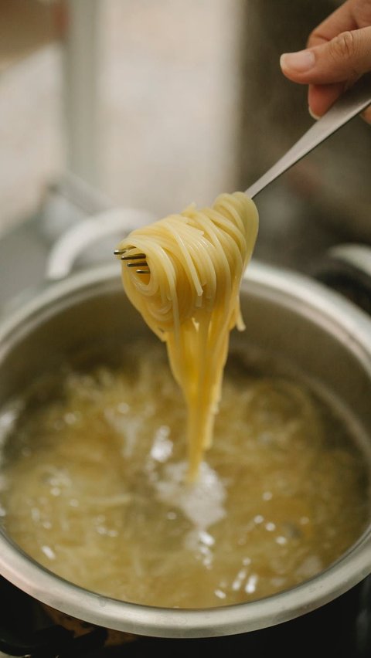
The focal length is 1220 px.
> How wide does the hanging noodle at (195, 299) measure, in inches?
2.2
> What's the depth to the hanging noodle at (195, 299), in inches?
23.7
> How long is the hanging noodle at (195, 299) from one end to the other, in inches?
5.3
